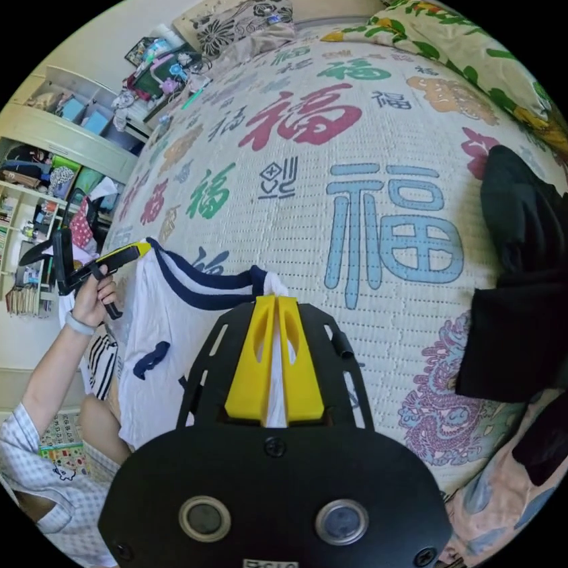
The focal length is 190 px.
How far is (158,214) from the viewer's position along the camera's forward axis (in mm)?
360

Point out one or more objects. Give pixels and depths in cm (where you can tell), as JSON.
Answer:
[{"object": "black garment", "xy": [525, 297]}, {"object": "t-shirt", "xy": [156, 338], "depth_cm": 27.6}]

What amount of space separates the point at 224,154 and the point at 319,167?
20.1 centimetres

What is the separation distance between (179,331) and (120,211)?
2.327ft

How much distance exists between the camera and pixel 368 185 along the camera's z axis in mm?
178

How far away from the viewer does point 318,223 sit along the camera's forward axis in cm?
19.4

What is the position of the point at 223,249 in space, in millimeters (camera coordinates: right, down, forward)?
(-80, -47, 242)

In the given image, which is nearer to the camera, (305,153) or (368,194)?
(368,194)

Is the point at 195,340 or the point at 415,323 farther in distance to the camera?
the point at 195,340

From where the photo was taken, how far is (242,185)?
253 millimetres

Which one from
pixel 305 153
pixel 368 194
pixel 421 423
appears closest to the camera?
pixel 421 423

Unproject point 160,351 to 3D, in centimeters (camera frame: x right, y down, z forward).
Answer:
(-20.2, 10.6, 25.4)

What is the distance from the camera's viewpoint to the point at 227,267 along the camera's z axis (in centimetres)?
23.3

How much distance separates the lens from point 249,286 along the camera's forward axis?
21.4 cm

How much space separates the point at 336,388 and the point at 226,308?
0.182 metres

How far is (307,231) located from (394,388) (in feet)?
0.580

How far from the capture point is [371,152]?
0.183 meters

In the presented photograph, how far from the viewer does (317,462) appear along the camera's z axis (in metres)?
0.036
